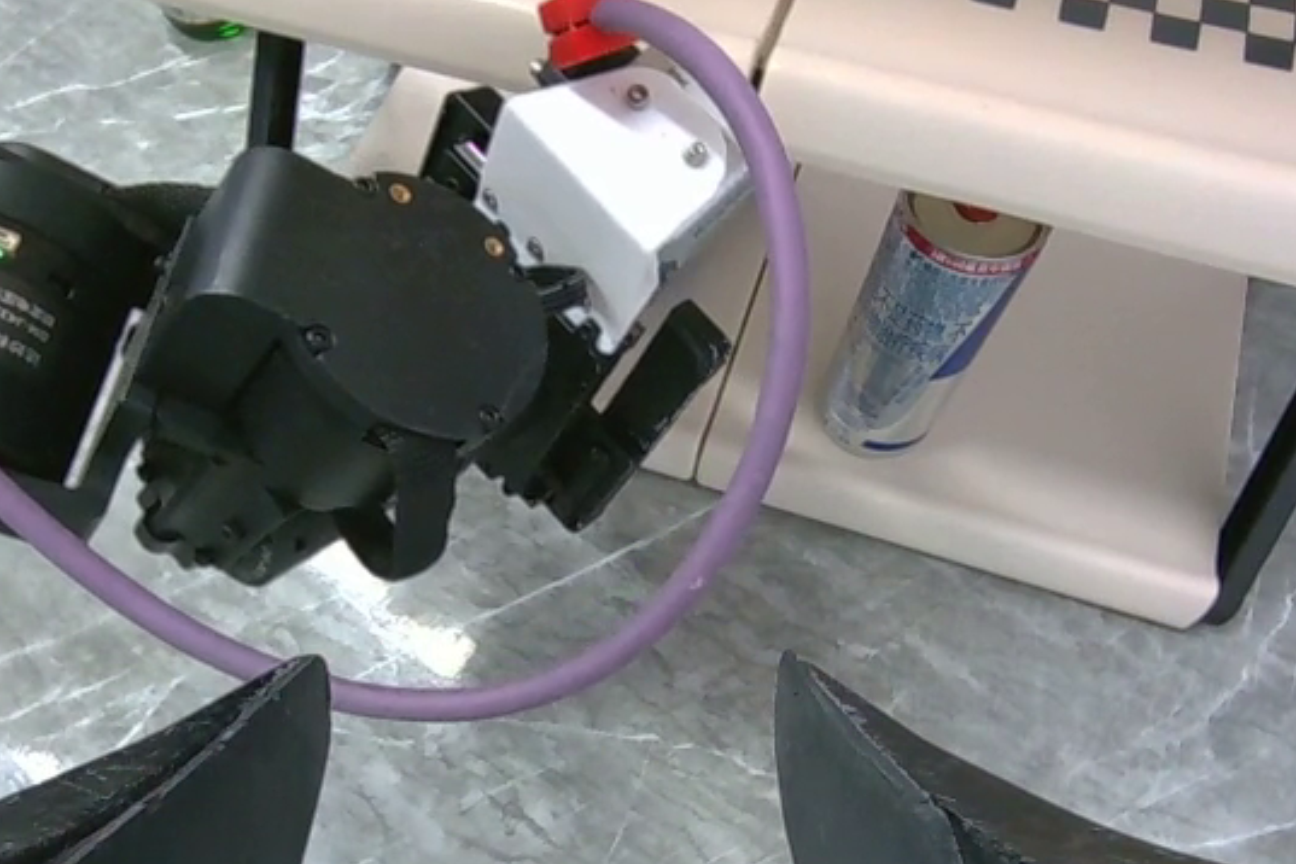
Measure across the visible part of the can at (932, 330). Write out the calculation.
Physical size ≈ 4.9 cm
Opposite edges: (859, 294), (975, 352)
Size in pixels = √((975 − 859)² + (352 − 294)²) = 130 px
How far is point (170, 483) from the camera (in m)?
0.237
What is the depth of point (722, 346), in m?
0.281
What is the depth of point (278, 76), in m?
0.432
